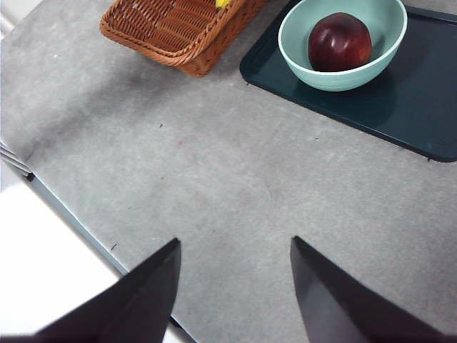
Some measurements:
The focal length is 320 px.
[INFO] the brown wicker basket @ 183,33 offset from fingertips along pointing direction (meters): 0.403
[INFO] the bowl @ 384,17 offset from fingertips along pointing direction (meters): 0.255
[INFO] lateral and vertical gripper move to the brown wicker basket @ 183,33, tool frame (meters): left by 0.074 and up by 0.087
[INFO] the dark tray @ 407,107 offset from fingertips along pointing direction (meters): 0.214
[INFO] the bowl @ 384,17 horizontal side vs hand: right
